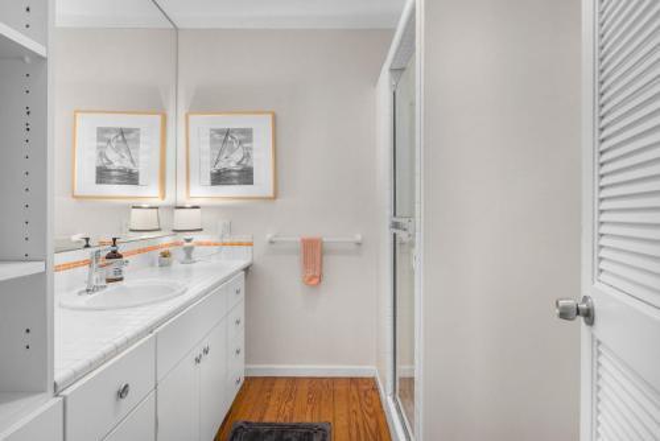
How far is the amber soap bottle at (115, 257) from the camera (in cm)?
185.6
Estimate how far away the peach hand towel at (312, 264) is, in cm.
272.9
